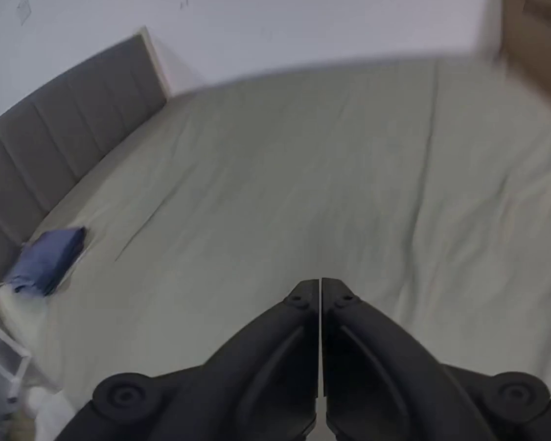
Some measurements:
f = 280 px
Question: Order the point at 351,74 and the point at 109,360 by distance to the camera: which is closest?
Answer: the point at 109,360

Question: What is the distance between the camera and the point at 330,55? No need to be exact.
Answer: 92 cm

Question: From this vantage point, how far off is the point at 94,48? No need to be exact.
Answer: 118 cm

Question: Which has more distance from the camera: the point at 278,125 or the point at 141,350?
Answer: the point at 278,125

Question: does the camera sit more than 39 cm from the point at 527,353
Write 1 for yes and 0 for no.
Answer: 0

